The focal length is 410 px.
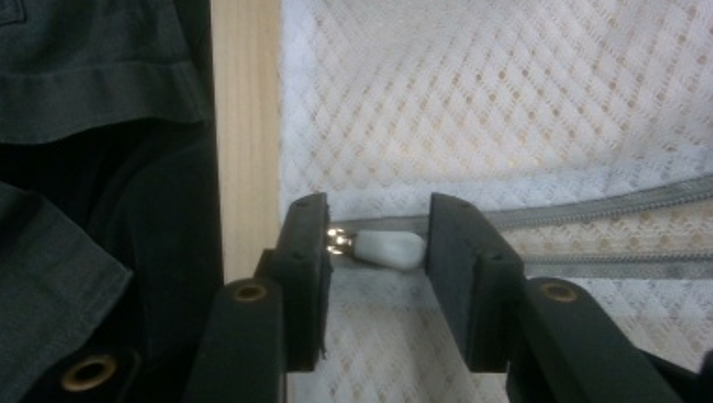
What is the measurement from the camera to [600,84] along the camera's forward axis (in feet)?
0.419

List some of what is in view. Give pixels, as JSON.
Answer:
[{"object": "white mesh bag", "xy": [506, 86]}]

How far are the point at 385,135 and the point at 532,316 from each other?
0.077 metres

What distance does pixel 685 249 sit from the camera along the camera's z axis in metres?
0.115

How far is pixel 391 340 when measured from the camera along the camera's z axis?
0.101m

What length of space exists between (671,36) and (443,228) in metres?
0.102

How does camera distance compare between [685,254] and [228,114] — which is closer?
[685,254]

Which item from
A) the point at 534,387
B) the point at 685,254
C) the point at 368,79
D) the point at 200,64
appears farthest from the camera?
the point at 200,64

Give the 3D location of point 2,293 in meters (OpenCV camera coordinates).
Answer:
(-0.155, 0.040, 0.171)

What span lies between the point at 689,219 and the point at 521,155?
4.7 centimetres

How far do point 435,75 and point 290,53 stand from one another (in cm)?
5.3

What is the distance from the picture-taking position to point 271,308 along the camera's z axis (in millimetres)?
62

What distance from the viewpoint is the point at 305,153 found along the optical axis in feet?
0.453

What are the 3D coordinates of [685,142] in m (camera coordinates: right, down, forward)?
(0.094, -0.017, 0.118)

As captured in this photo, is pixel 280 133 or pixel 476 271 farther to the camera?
pixel 280 133

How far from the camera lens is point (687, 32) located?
0.125 metres

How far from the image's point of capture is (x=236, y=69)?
0.147m

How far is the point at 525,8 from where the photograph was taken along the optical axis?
13.6 cm
